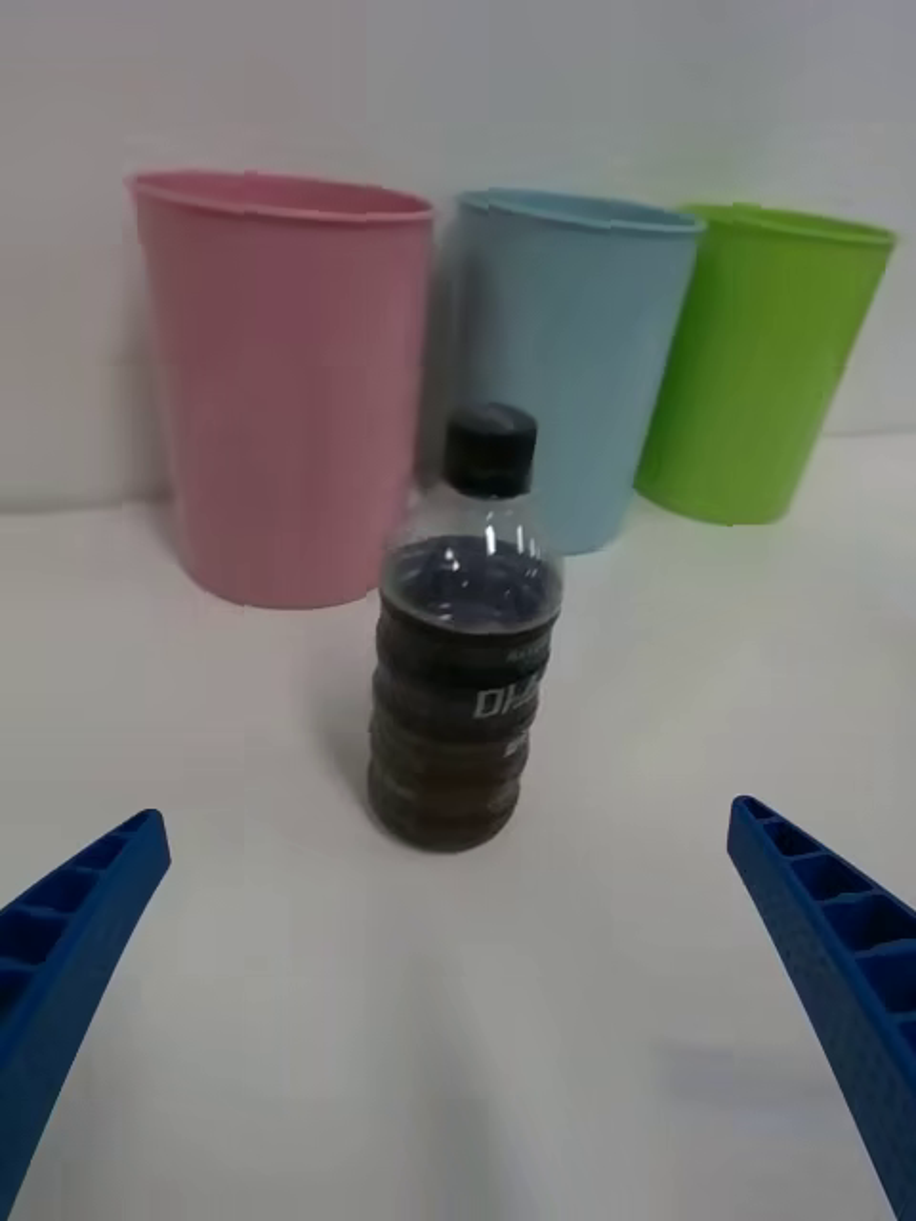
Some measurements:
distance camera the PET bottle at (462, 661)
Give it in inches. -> 10.3
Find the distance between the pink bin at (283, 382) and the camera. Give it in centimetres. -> 38.3
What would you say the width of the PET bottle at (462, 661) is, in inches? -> 2.5
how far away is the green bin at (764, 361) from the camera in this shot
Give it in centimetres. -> 55.0
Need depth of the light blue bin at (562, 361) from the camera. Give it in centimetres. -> 46.9
